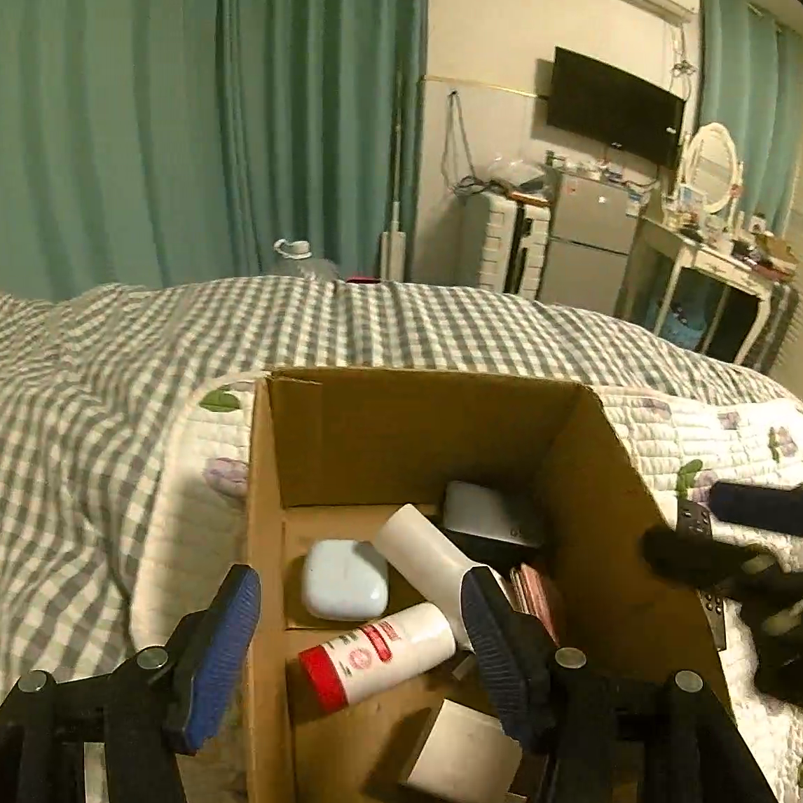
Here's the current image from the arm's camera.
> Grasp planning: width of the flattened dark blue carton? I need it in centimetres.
not visible
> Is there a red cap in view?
yes
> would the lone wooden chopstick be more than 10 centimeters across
not in frame
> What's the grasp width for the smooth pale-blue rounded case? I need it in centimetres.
about 4.8 centimeters
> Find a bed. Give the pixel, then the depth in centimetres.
24,441, 23.8 centimeters
